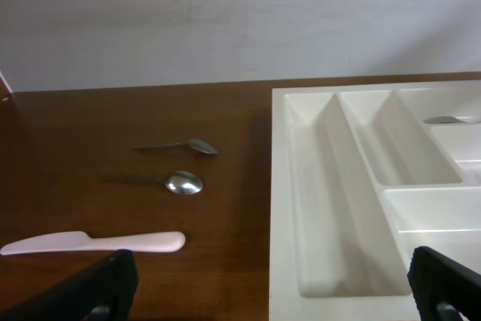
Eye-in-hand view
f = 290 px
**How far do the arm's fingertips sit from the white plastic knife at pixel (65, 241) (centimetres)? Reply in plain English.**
27.8cm away.

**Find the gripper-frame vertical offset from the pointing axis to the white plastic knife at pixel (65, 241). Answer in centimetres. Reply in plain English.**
You'd move 12.1cm down.

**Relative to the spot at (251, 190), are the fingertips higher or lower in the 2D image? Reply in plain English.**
In the 2D image, the fingertips appear lower than the spot at (251, 190).

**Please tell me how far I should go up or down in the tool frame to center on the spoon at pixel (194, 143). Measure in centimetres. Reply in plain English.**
The gripper should go 8.0cm down.

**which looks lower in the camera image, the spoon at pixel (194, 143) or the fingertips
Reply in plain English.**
In the camera image, the fingertips appear lower than the spoon at pixel (194, 143).

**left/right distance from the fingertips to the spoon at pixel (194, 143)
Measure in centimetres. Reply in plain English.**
I'd say 11.0cm left.

